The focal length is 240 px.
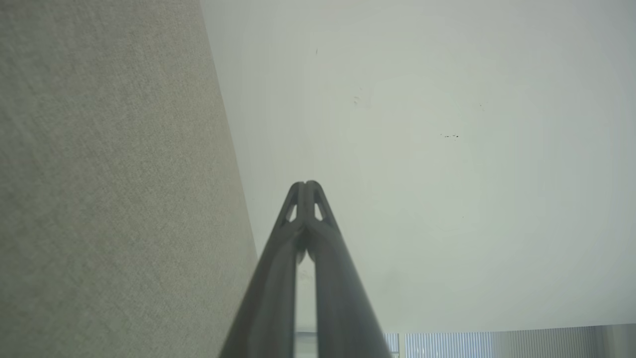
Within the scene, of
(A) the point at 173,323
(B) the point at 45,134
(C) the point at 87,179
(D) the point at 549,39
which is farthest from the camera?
(D) the point at 549,39

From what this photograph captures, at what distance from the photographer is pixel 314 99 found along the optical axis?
54.7 cm

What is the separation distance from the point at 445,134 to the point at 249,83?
0.463 m

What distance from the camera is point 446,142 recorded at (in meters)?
0.578

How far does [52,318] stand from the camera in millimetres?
118

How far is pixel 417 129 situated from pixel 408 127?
0.068 ft

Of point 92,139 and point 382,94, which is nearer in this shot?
point 92,139

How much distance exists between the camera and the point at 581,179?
22.99 inches

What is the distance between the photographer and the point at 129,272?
16.7 centimetres

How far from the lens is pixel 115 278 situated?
0.512ft

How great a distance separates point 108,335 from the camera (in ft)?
0.488

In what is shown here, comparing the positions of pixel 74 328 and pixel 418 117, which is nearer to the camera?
pixel 74 328

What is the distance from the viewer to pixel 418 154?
23.39 inches

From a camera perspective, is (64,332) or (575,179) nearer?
(64,332)

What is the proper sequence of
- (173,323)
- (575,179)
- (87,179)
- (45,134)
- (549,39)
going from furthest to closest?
(575,179)
(549,39)
(173,323)
(87,179)
(45,134)

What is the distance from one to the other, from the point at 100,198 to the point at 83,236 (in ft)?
0.080

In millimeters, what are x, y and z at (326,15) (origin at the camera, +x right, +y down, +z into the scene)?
(18, -311, 480)

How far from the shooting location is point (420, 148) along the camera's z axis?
1.928 ft

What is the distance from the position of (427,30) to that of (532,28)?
212mm

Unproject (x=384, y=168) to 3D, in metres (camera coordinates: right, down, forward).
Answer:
(0.171, -0.006, 0.617)

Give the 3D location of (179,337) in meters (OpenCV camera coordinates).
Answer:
(-0.129, 0.155, 0.221)

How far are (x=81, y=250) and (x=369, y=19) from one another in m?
0.547

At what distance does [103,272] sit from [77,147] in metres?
0.079
